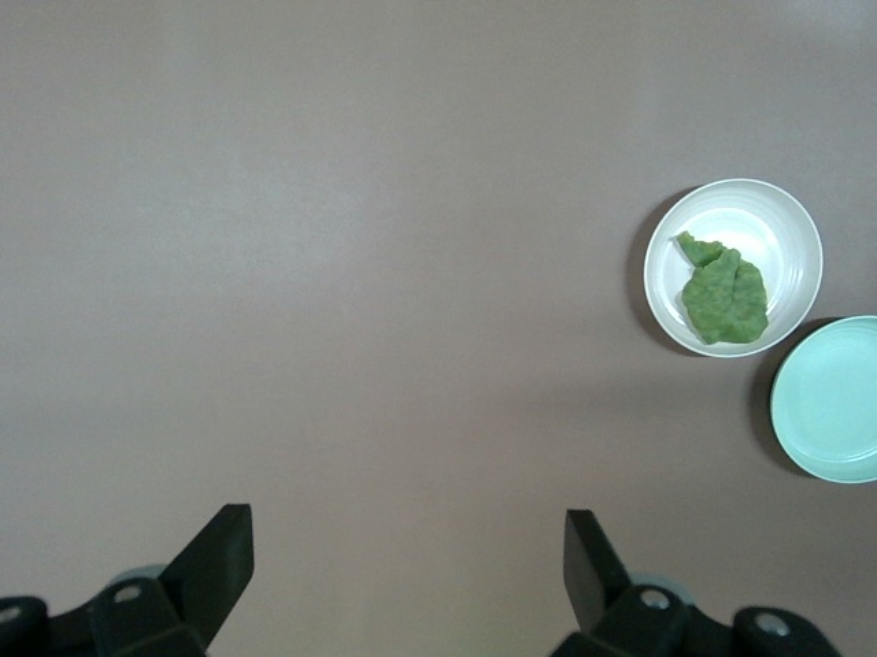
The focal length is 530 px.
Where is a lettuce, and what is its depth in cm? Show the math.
Location: (724, 292)
Edge pixels: (719, 243), (727, 342)
Size in the image = sqrt((727 - 719)**2 + (342 - 243)**2) = 99 px
Real size ~ 11.3 cm
Depth = focal length * real size / size in the image = 530 * 11.3 / 99 = 60.5 cm
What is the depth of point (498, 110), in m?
0.587
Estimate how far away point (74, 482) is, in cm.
64.8
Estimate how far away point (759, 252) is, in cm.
59.7
